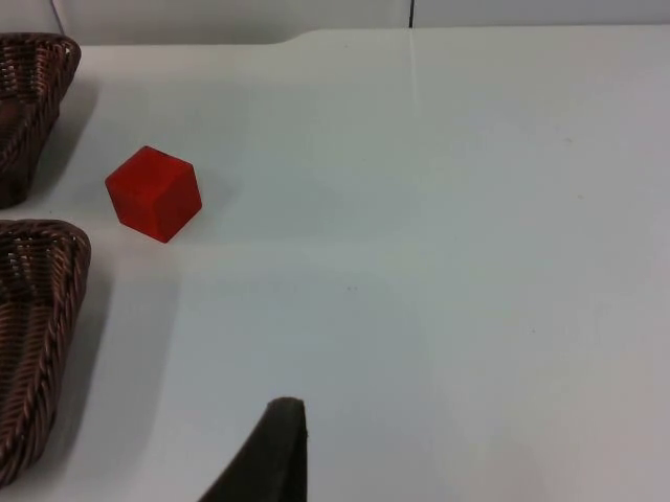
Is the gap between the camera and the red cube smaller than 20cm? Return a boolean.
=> false
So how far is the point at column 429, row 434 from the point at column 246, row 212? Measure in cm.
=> 24.5cm
